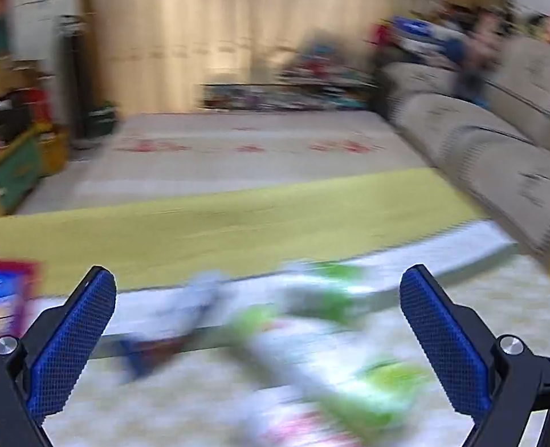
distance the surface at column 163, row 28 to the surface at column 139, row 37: 0.20 m
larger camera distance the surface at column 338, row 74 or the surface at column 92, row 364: The surface at column 338, row 74
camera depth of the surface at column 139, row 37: 2.26 m
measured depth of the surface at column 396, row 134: 2.05 m
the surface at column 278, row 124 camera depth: 2.12 m
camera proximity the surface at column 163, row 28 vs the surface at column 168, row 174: The surface at column 168, row 174
